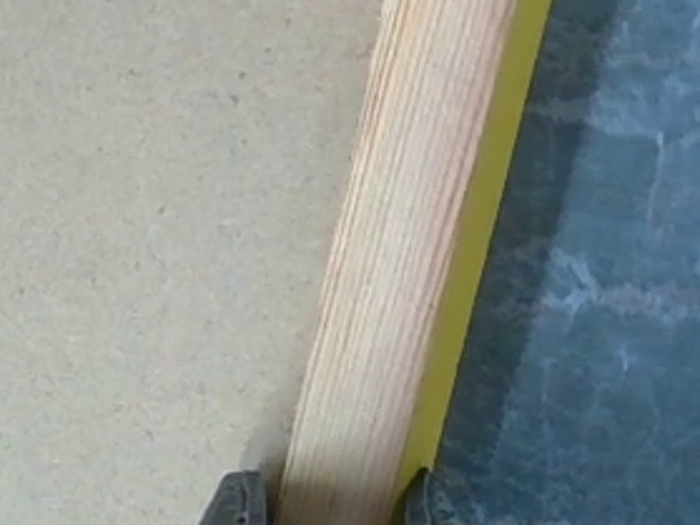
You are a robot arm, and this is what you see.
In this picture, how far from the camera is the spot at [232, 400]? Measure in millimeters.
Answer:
Around 154mm.
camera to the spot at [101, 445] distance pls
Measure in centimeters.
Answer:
Around 16.2cm.
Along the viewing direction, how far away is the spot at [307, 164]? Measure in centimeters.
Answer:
Around 14.7cm.
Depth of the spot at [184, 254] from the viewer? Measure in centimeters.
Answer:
Around 15.4cm.
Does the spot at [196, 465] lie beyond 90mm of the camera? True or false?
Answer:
True.
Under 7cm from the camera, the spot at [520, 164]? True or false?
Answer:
False.
